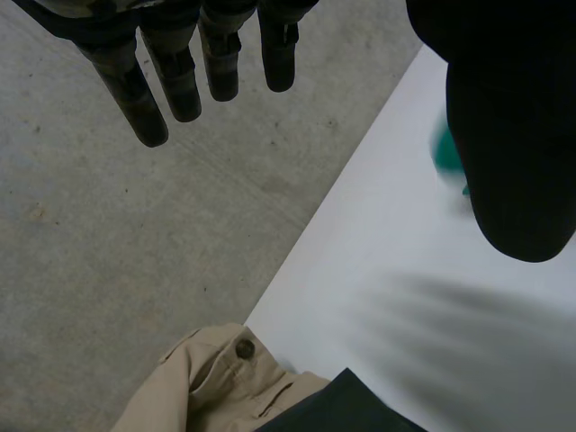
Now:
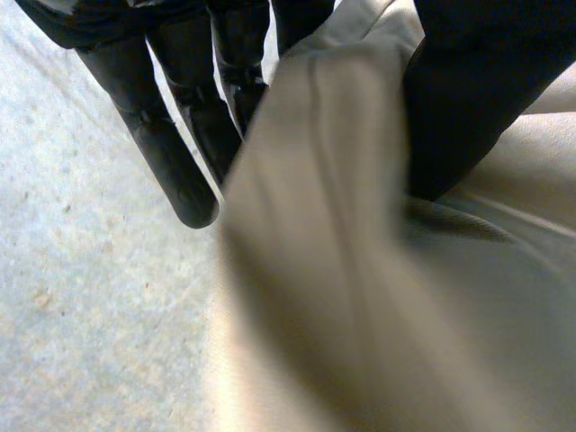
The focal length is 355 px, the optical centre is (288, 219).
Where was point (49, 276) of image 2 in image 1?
[36, 192]
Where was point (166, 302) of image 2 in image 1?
[147, 204]
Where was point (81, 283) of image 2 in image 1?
[66, 194]
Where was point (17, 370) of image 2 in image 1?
[30, 272]
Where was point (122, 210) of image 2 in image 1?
[89, 125]
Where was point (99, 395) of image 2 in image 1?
[105, 286]
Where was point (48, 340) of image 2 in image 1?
[50, 246]
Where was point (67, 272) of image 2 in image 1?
[51, 186]
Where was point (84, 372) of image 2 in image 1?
[87, 268]
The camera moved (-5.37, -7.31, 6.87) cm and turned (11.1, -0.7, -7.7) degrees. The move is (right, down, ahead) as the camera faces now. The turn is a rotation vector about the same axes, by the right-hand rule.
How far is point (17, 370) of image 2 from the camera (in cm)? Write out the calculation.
Match in image 1: (30, 272)
Lens distortion: small
Corrected for the turn = (30, 272) rotated by (-11.1, 0.7, 7.7) degrees = (17, 307)
Parallax in y = 307 - 370 = -63 px
Pixels from centre = 307 - 219 = 88 px
Depth = (focal length * move down - pixels from centre * move ahead) / parallax = (355 * (-7.31) - 88 * 6.87) / (-63) = (-2595.05 - 604.56) / (-63) = -3199.61 / (-63) = 50.8 cm
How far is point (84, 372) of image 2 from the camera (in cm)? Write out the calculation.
Match in image 1: (87, 268)
Lens distortion: small
Corrected for the turn = (87, 268) rotated by (-11.1, 0.7, 7.7) degrees = (75, 311)
Parallax in y = 311 - 372 = -61 px
Pixels from centre = 311 - 219 = 92 px
Depth = (focal length * move down - pixels from centre * move ahead) / parallax = (355 * (-7.31) - 92 * 6.87) / (-61) = (-2595.05 - 632.04) / (-61) = -3227.09 / (-61) = 52.9 cm
